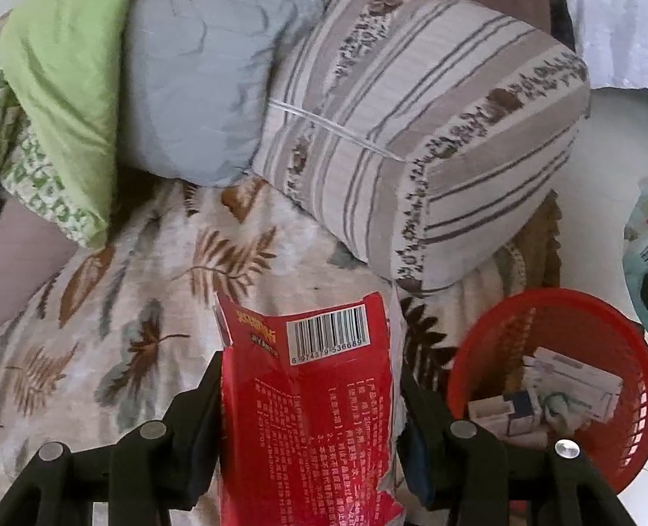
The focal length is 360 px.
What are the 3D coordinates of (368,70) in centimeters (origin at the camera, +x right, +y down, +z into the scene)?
(5.4, -22.7, 38.2)

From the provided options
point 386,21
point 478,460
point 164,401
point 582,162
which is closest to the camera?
point 478,460

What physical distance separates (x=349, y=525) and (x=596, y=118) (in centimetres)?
180.3

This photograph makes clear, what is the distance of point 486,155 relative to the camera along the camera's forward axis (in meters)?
0.262

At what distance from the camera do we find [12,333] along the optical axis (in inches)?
18.86

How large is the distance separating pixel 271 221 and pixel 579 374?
0.424m

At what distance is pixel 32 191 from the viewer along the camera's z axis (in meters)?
0.499

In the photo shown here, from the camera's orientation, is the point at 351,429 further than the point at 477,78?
No

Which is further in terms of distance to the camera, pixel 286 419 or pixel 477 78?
pixel 477 78

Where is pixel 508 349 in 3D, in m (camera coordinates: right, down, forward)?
(0.196, 0.090, 0.341)

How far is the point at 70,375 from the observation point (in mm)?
382

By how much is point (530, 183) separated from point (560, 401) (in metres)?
0.213

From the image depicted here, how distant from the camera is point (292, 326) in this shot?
0.351 ft

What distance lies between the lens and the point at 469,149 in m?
0.268

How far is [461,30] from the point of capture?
30.7 centimetres

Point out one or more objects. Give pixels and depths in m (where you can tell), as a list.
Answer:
- basket [621, 339]
- striped bolster [427, 140]: 0.287 m
- torn red snack wrapper [310, 421]: 0.090 m
- green quilt [69, 69]: 0.395 m
- grey pillow [204, 81]: 0.474 m

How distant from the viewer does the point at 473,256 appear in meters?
0.300

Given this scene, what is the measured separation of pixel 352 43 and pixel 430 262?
31.9 centimetres
